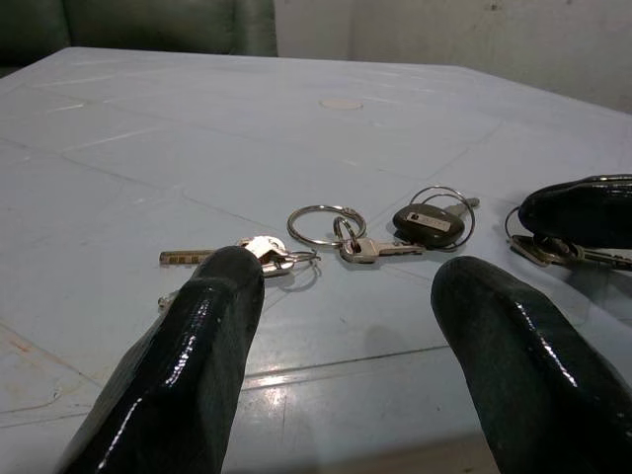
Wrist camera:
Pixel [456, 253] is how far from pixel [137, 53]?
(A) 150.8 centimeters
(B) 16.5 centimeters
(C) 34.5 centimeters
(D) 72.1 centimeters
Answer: D
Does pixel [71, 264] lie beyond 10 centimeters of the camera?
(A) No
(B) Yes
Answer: B
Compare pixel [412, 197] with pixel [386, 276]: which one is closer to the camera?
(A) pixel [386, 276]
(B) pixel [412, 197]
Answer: A
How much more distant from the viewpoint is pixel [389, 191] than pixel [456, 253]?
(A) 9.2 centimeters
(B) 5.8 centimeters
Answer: B
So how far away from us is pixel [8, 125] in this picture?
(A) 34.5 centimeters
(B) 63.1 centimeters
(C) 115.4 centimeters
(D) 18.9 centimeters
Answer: A
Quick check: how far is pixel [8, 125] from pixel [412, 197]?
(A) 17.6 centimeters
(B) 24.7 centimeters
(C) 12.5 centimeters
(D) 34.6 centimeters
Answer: D
